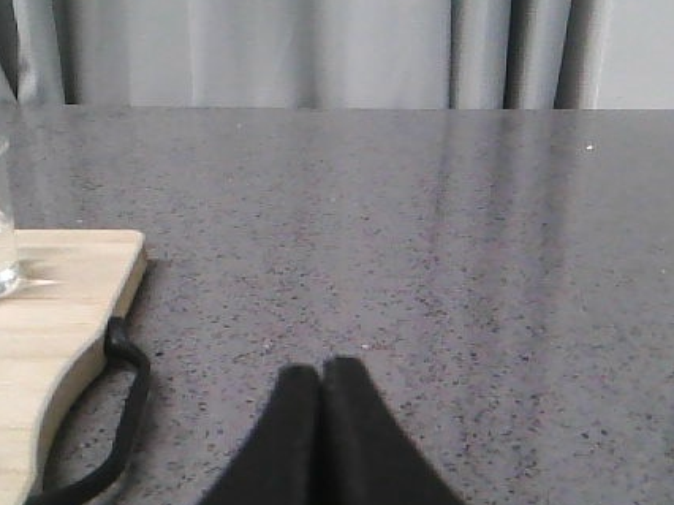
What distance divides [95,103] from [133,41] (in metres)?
0.069

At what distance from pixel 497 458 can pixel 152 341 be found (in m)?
0.146

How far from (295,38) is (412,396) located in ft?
1.506

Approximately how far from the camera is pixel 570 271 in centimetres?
39.4

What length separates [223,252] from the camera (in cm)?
40.4

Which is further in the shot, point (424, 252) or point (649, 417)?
point (424, 252)

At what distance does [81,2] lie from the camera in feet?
2.210

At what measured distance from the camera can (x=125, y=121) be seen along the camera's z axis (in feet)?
2.076

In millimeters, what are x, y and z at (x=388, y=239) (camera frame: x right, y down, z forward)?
(28, -7, 424)

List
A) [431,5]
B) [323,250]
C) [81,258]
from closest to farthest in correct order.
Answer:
[81,258] < [323,250] < [431,5]

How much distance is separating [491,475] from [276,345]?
0.105 meters

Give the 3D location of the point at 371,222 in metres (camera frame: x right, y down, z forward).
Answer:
(0.020, -0.017, 0.448)

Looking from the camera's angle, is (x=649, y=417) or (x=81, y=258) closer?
(x=649, y=417)

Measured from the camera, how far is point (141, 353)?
29.2cm

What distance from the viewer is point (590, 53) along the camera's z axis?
0.692 metres

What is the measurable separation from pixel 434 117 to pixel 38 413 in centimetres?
48.5

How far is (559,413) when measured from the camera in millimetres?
285

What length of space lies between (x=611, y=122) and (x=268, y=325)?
441 millimetres

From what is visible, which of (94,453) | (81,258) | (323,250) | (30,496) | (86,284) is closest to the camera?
(30,496)

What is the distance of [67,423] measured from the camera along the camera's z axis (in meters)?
0.274

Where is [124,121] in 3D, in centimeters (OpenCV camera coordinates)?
(-17.5, -10.8, 63.3)

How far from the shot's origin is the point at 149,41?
68.5 cm

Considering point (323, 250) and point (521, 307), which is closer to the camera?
point (521, 307)
